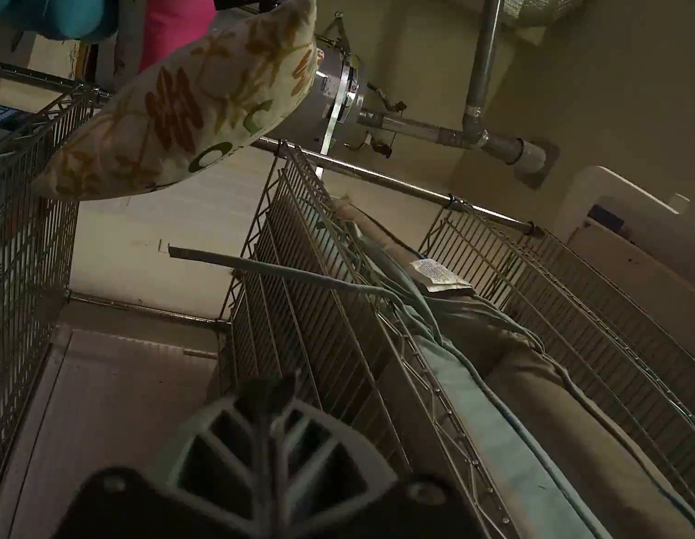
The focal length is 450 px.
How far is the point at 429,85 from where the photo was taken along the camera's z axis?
3014 millimetres

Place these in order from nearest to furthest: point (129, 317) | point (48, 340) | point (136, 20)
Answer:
point (136, 20), point (48, 340), point (129, 317)

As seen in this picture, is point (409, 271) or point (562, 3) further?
point (562, 3)

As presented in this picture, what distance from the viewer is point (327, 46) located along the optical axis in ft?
7.864

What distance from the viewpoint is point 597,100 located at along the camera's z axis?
95.43 inches

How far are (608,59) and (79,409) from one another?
2.909 metres

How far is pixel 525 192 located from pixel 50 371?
269.6 centimetres

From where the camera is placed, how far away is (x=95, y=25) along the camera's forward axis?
59.5 centimetres

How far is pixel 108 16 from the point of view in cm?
62.3

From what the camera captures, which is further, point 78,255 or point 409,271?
point 78,255

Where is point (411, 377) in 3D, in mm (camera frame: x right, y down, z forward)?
(52, 83, 353)

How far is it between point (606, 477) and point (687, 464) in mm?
275

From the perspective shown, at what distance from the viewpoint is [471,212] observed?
0.956 meters

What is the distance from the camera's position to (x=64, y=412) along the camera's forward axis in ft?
2.599

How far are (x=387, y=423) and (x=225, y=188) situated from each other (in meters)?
1.711

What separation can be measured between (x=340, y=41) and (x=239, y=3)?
7.561ft

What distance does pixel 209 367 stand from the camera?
1.072m

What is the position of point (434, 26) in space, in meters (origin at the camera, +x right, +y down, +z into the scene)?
(0.578, -1.533, 2.802)

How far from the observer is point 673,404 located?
1.650 ft

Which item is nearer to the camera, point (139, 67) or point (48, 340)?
point (139, 67)

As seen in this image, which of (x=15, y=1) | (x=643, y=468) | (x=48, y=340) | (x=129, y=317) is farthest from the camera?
(x=129, y=317)

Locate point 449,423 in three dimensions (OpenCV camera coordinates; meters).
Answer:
(0.074, 0.107, 0.318)

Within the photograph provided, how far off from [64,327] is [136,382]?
0.240 meters
